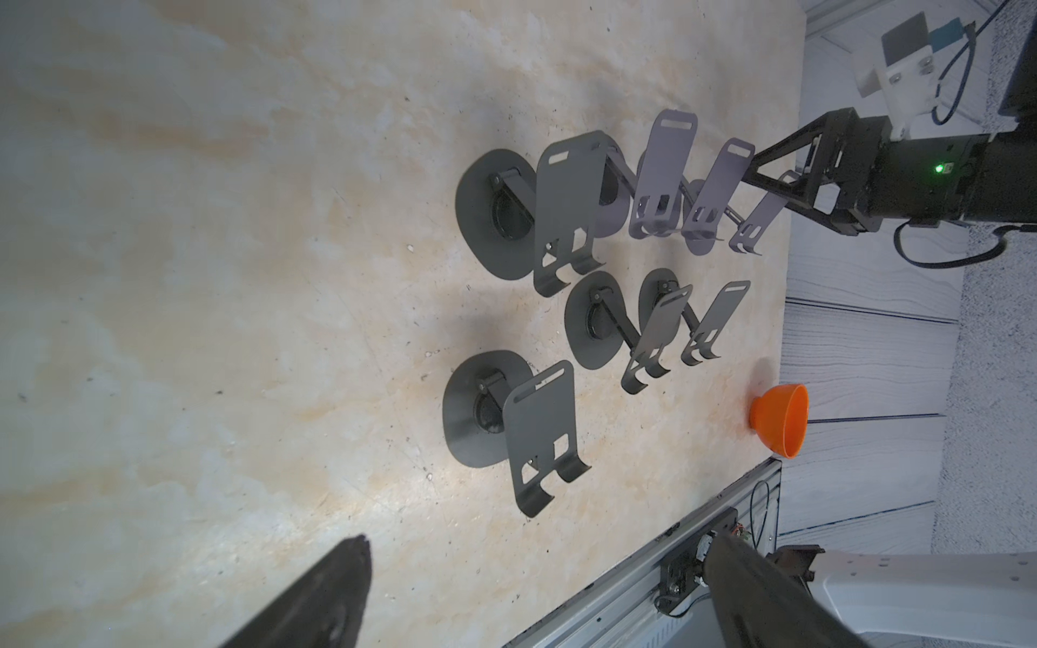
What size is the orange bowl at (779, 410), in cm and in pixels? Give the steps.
True size ≈ 9.5 cm
Opposite edges: (773, 450), (782, 385)
Size in the image = √((782 − 773)² + (450 − 385)²) = 66 px
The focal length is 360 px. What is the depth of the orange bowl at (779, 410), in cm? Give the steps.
Distance = focal length × true size ÷ size in the image = 360 × 9.5 ÷ 66 = 51.8 cm
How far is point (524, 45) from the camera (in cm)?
26.2
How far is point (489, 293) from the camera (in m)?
0.263
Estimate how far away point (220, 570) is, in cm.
18.1
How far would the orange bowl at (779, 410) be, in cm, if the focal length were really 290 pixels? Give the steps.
Distance = focal length × true size ÷ size in the image = 290 × 9.5 ÷ 66 = 41.7 cm
